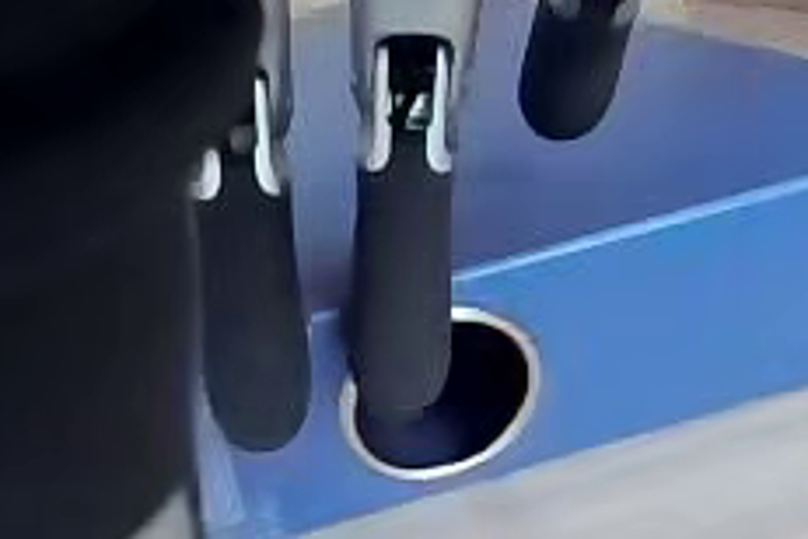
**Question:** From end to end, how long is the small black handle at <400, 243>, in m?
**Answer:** It's 0.04 m long.

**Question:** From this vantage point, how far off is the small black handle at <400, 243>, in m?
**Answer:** Close to 0.14 m.

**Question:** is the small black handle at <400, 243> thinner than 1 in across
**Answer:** Yes

